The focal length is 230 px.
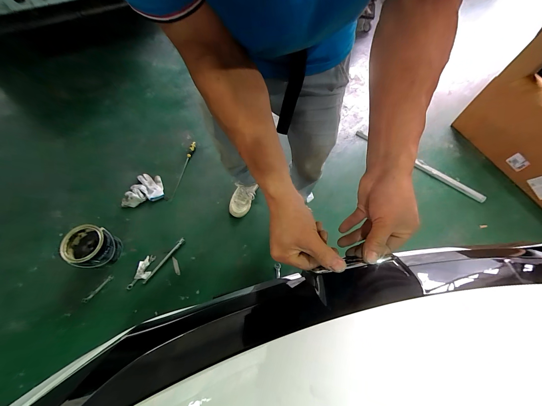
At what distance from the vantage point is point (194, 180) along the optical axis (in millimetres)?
1288

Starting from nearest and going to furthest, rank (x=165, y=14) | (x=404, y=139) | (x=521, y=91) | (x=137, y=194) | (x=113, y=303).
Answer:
(x=165, y=14) → (x=404, y=139) → (x=113, y=303) → (x=137, y=194) → (x=521, y=91)

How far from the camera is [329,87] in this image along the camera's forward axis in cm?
55.2

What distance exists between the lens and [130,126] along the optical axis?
4.486 feet

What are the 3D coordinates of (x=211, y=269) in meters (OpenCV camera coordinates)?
(-0.276, 0.310, 1.094)

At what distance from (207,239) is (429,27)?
108.0 cm

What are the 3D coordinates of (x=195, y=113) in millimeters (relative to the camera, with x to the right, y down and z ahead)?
(-469, -552, 1449)

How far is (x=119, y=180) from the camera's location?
1.261 metres

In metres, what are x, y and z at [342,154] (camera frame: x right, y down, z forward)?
(0.444, -0.304, 1.455)

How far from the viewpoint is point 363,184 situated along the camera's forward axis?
329mm

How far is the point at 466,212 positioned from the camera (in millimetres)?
1292

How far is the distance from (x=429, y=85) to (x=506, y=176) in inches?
60.88

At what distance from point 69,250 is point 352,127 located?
5.247ft

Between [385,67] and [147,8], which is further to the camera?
[385,67]

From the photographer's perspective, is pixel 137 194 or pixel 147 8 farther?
pixel 137 194

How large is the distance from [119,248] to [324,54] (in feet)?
3.668

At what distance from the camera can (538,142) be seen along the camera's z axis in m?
1.263

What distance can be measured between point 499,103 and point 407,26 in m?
1.674

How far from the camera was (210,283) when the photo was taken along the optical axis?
1.062 meters

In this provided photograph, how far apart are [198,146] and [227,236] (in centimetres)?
57.4

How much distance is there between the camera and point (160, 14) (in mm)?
249

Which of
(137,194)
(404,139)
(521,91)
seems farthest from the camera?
(521,91)

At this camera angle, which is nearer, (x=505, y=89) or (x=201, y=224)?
(x=201, y=224)
